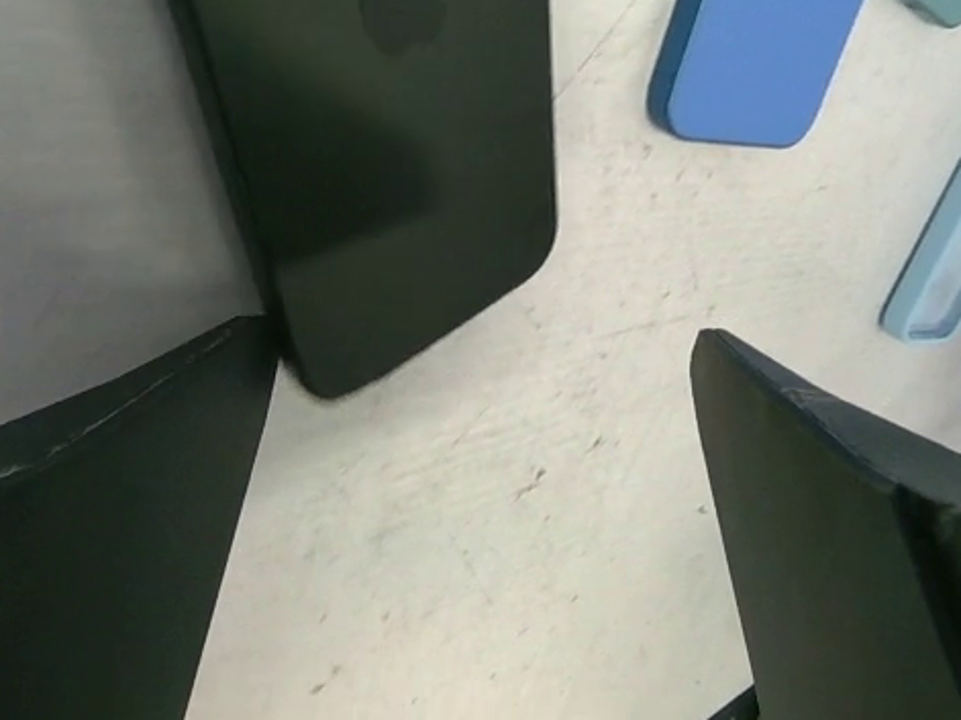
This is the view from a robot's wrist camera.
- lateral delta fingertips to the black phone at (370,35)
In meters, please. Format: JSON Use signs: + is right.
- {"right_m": -0.018}
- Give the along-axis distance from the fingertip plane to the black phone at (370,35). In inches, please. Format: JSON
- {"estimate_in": 1.2}
